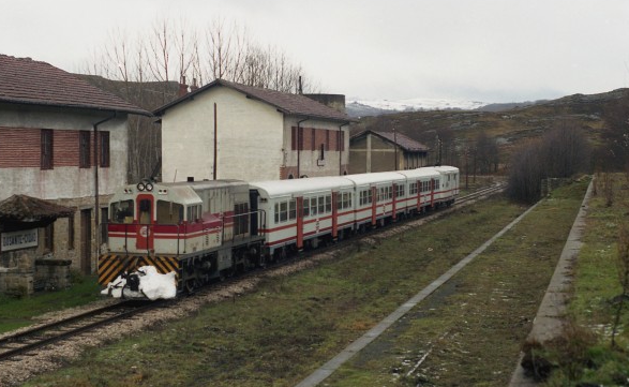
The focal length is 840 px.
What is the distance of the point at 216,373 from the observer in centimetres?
1479

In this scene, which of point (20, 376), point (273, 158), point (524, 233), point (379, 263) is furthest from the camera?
point (273, 158)

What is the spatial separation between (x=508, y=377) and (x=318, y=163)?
1513 inches

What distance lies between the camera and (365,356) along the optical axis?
15.3 meters

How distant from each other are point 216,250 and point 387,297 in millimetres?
5193

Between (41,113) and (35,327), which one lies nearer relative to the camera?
(35,327)

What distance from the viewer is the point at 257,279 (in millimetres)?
26159

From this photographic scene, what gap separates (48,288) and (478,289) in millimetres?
12420

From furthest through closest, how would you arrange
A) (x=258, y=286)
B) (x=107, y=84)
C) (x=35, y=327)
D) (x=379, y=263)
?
(x=107, y=84) → (x=379, y=263) → (x=258, y=286) → (x=35, y=327)

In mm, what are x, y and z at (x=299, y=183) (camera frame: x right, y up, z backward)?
(-566, 360, -31599)

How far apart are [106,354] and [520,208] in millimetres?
46290

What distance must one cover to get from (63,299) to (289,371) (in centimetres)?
1033

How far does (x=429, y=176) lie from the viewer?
5323cm

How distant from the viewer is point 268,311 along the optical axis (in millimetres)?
20985

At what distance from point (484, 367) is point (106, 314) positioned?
9.79 metres

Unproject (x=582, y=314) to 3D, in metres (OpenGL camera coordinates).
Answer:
(4.72, -2.14, -15.00)

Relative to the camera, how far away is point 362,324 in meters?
18.9

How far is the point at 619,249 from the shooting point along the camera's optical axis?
1766 centimetres

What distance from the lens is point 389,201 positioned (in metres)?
44.2

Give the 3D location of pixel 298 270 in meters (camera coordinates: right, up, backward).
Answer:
(-0.54, -2.59, -28.20)

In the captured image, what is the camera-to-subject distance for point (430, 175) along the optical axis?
53673 millimetres

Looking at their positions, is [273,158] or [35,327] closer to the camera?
[35,327]
